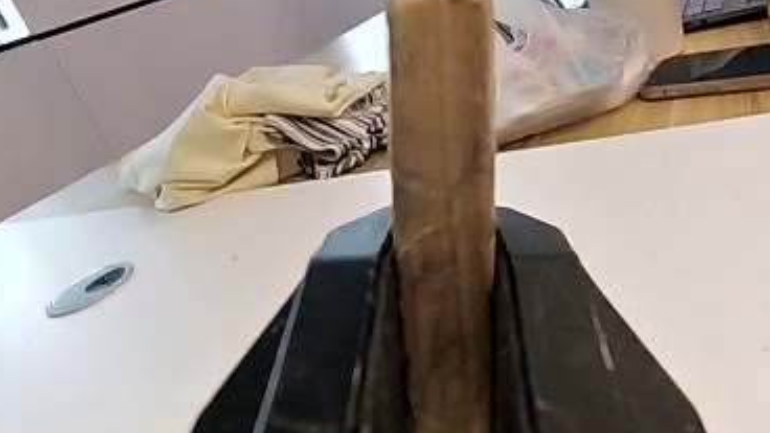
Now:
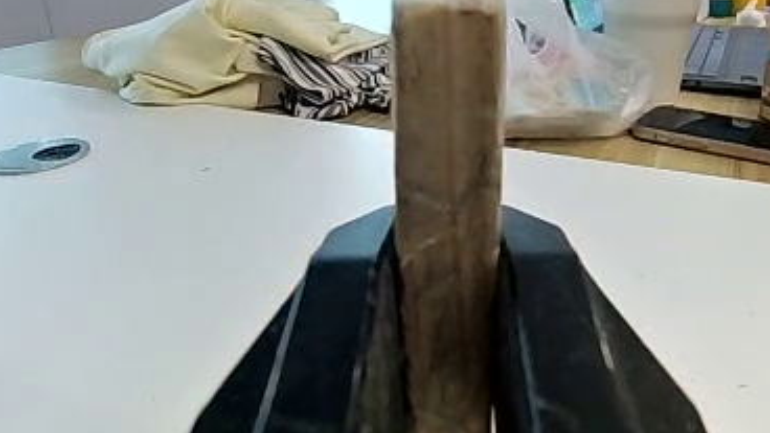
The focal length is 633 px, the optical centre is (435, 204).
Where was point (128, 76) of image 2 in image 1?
[157, 188]
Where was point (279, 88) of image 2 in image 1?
[295, 156]
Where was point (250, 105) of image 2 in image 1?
[272, 180]
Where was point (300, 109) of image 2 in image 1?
[319, 170]
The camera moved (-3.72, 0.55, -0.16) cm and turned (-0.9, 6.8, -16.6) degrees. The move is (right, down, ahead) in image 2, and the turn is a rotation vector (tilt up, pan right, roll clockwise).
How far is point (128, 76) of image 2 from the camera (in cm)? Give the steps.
Match in image 1: (157, 188)
Lens distortion: small
Without the rotation = (157, 188) rotated by (0.9, -6.8, 16.6) degrees = (82, 82)
Shift in x = 82 - 128 = -46 px
Pixels from centre = 82 - 435 = -353 px
Depth = (focal length × move right - pixels from centre × move ahead) / shift = (633 × (-3.72) - (-353) × (-0.16)) / (-46) = (-2354.76 - 56.48) / (-46) = -2411.24 / (-46) = 52.4 cm
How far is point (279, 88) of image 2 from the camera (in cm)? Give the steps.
Match in image 1: (295, 156)
Lens distortion: small
Without the rotation = (295, 156) rotated by (0.9, -6.8, 16.6) degrees = (236, 94)
Shift in x = 236 - 279 = -43 px
Pixels from centre = 236 - 435 = -199 px
Depth = (focal length × move right - pixels from centre × move ahead) / shift = (633 × (-3.72) - (-199) × (-0.16)) / (-43) = (-2354.76 - 31.84) / (-43) = -2386.6 / (-43) = 55.5 cm
